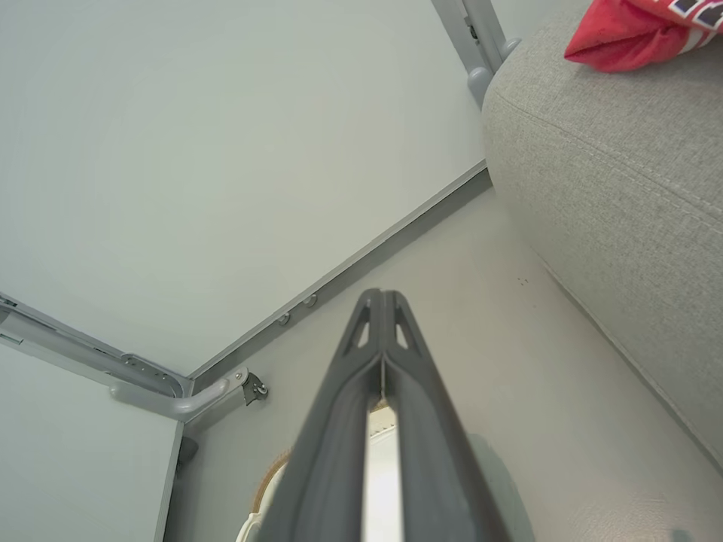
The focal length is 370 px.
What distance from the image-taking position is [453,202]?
0.820 meters

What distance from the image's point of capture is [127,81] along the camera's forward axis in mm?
551

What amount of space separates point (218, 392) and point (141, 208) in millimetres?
421

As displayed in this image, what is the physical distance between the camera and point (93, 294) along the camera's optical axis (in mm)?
764

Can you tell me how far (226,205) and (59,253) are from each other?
33.1 centimetres

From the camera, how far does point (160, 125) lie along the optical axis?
59.5 cm

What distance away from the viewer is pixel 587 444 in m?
0.420

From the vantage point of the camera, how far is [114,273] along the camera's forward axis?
74.4cm

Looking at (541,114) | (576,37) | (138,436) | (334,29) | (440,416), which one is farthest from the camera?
(138,436)

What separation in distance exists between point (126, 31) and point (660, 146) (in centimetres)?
65.0

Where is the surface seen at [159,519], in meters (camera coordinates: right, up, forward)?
(-0.384, -0.472, 0.695)

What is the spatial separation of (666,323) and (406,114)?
1.767ft

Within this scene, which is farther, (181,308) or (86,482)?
(181,308)

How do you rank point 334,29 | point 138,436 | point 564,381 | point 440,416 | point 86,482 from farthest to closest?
point 138,436
point 86,482
point 334,29
point 564,381
point 440,416

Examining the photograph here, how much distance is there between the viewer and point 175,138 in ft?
2.005

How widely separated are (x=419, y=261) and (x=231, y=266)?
0.394m

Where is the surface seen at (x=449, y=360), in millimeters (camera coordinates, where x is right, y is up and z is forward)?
(143, -145, 598)

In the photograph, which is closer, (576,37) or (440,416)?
(440,416)

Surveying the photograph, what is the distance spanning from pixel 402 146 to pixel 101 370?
794mm

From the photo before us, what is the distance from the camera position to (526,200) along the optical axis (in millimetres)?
348

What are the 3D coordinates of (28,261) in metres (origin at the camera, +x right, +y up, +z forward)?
(-0.634, 0.018, 0.697)

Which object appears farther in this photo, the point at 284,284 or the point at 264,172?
the point at 284,284

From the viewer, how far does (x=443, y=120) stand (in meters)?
0.662
